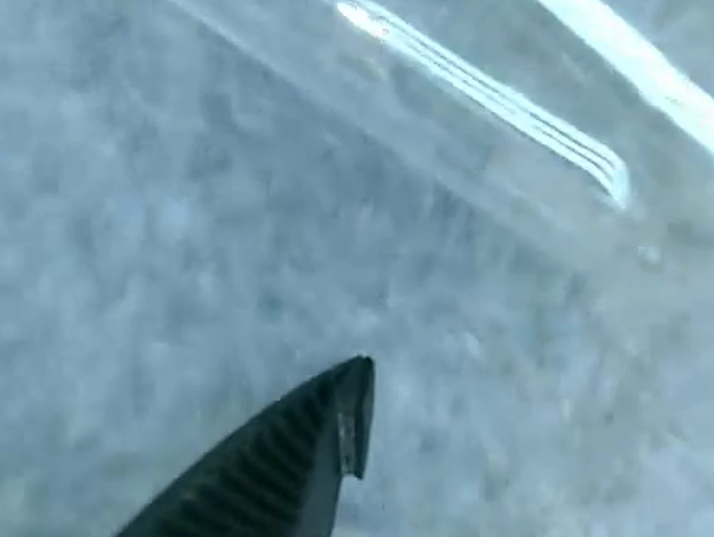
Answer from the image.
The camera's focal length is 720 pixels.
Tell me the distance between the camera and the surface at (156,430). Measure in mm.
132 mm
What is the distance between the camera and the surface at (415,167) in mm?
121 mm
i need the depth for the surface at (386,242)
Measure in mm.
124 mm
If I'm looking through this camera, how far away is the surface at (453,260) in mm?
125 mm
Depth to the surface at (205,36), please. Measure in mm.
116 mm
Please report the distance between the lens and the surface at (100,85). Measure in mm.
118 mm
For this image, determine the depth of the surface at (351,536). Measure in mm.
137 mm
